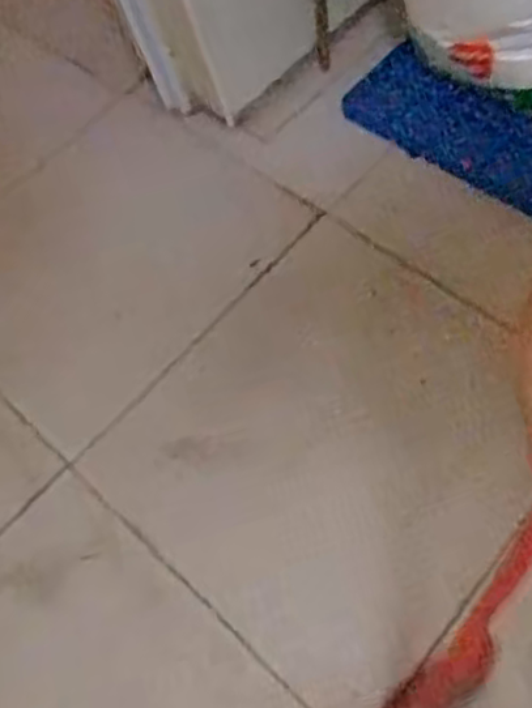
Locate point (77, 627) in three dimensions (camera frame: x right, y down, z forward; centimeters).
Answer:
(-25.7, 36.9, 139.7)

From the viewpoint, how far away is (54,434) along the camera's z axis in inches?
64.74

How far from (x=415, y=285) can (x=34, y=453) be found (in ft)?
2.33

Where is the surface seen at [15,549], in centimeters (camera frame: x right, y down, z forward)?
(-36.5, 27.4, 146.2)

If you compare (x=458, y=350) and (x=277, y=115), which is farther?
(x=277, y=115)

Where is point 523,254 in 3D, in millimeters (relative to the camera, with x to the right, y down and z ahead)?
(464, -180, 1575)

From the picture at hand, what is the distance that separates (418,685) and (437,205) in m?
0.80

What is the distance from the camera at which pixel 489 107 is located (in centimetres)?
160.1

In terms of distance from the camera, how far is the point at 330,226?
1.69 metres

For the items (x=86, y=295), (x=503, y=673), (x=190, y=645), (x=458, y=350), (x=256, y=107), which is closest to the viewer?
(x=503, y=673)

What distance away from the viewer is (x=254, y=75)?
1815mm

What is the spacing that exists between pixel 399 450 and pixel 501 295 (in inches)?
12.70

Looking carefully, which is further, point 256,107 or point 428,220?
point 256,107

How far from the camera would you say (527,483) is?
1.48 m

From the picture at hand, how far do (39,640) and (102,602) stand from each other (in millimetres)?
92

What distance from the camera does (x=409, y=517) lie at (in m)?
1.48

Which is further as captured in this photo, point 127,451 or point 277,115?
point 277,115

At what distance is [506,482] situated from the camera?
1.48m

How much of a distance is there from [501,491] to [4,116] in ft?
3.76

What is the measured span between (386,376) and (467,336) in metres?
0.16

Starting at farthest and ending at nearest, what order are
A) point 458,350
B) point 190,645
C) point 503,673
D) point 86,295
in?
point 86,295, point 458,350, point 190,645, point 503,673

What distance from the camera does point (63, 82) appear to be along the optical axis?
173.4 cm

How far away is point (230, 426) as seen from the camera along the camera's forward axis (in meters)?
1.56
